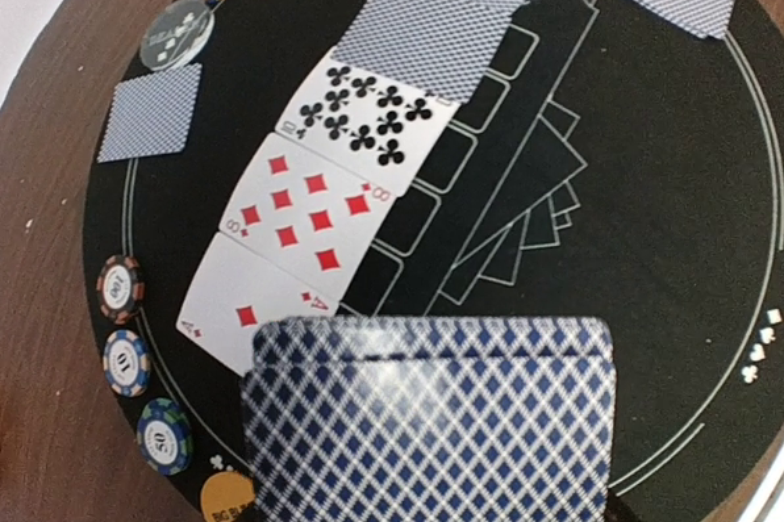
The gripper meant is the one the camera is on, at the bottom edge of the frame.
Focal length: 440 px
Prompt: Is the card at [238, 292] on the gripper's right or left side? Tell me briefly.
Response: Left.

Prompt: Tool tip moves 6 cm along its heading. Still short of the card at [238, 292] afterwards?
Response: yes

